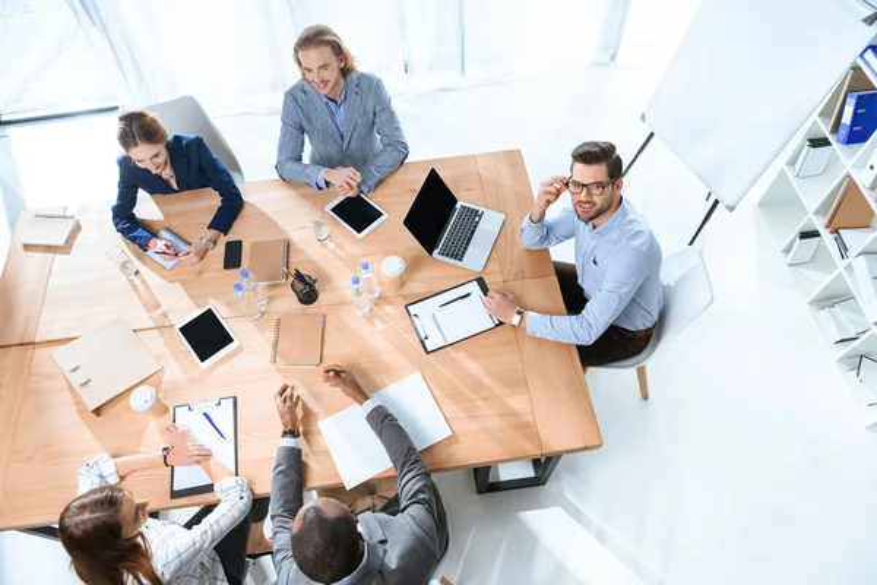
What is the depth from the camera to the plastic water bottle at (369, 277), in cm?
197.9
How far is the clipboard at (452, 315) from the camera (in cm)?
195.8
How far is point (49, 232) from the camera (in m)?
2.27
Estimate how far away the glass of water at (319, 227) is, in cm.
216.6
